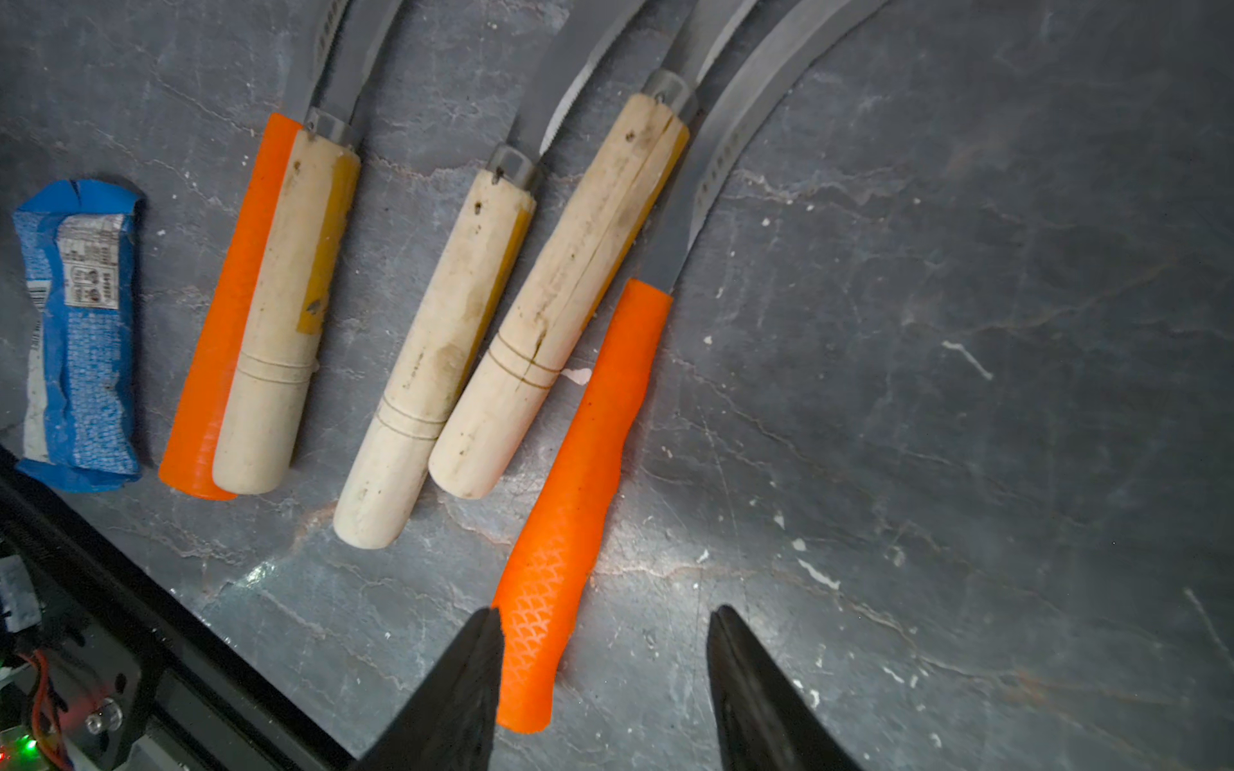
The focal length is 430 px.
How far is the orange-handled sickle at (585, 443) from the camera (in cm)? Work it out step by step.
Actual size ≈ 14.1 cm
Edge pixels: (503, 725), (633, 279)
Size in the image = sqrt((633 - 503)^2 + (725 - 279)^2) = 465 px
Depth = focal length * actual size / size in the image = 430 * 14.1 / 465 = 13.0 cm
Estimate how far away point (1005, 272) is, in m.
0.118
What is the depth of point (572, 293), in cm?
12.8
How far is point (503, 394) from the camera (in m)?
0.132
